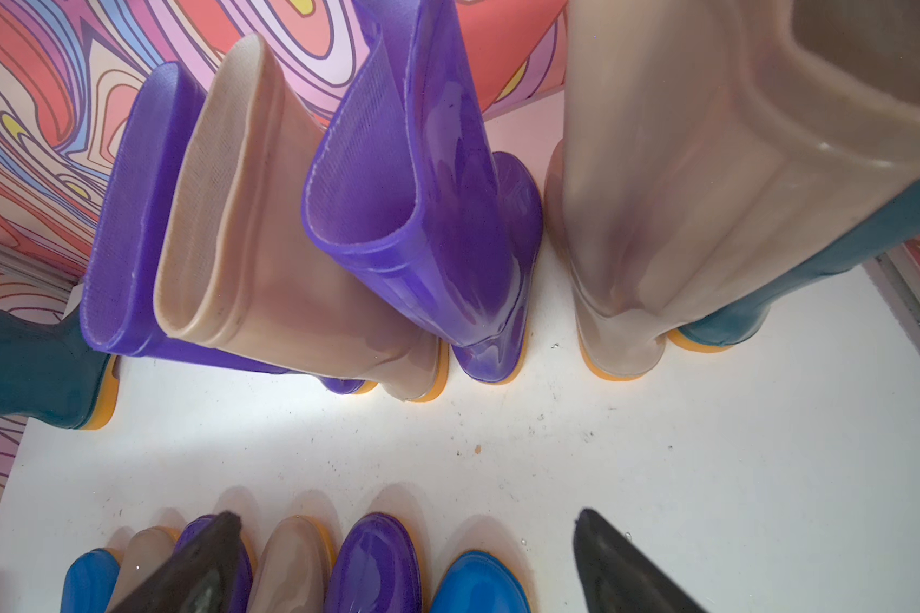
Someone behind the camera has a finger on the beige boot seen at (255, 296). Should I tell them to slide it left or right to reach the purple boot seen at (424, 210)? right
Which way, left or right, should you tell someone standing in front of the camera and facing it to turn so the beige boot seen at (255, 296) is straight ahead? right
